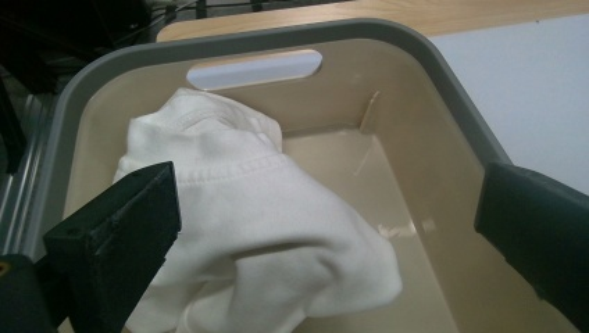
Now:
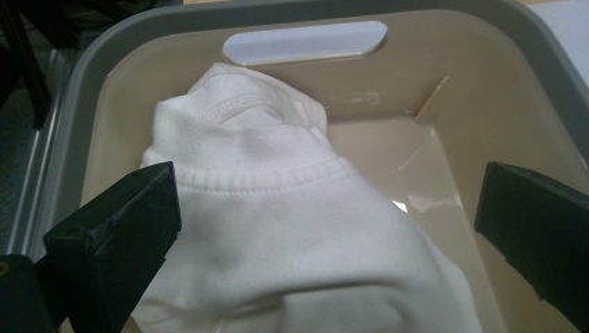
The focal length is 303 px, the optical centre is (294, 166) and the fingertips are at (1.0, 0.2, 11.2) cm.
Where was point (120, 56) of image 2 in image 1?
[99, 84]
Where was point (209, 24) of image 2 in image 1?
[174, 57]
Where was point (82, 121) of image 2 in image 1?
[66, 139]
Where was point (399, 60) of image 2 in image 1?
[335, 80]
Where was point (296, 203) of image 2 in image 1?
[243, 187]
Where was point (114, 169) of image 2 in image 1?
[93, 183]
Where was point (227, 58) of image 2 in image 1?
[190, 85]
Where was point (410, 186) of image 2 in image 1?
[360, 186]
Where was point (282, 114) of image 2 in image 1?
[235, 125]
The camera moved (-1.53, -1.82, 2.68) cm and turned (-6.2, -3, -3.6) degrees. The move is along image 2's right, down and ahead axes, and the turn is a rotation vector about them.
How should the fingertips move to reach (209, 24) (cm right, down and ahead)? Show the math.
Same point in image 1: (174, 57)
Lens distortion: small
Corrected for the turn = (174, 57) rotated by (6.2, 3, 3.6) degrees = (195, 14)
Parallax in x = 195 - 209 = -14 px
Pixels from centre = 195 - 294 = -99 px
Depth = (focal length * move right - pixels from centre * move ahead) / parallax = (303 * (-1.53) - (-99) * 2.68) / (-14) = (-463.59 - (-265.32)) / (-14) = -198.27 / (-14) = 14.2 cm
Right of the camera ~ -4.1 cm
Down from the camera ~ -6.8 cm
Offset = (right, down, depth) - fingertips = (-4.1, -6.8, 14.2) - (1.0, 0.2, 11.2) = (-5.1, -7.0, 3.0) cm
Between the fingers? no
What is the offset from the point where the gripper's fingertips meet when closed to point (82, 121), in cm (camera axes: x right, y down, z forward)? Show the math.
Same point in image 1: (66, 139)
Lens distortion: small
Corrected for the turn = (66, 139) rotated by (6.2, 3, 3.6) degrees = (89, 94)
Parallax in y = 94 - 121 = -27 px
Pixels from centre = 94 - 166 = -72 px
Depth = (focal length * move down - pixels from centre * move ahead) / parallax = (303 * (-1.82) - (-72) * 2.68) / (-27) = (-551.46 - (-192.96)) / (-27) = -358.5 / (-27) = 13.3 cm
Right of the camera = (x - centre x) * depth / focal length = (82 - 294) * 13.3 / 303 = -9.3 cm
Down from the camera = (y - centre y) * depth / focal length = (121 - 166) * 13.3 / 303 = -2.0 cm
Offset = (right, down, depth) - fingertips = (-9.3, -2.0, 13.3) - (1.0, 0.2, 11.2) = (-10.3, -2.2, 2.1) cm
Between the fingers? no
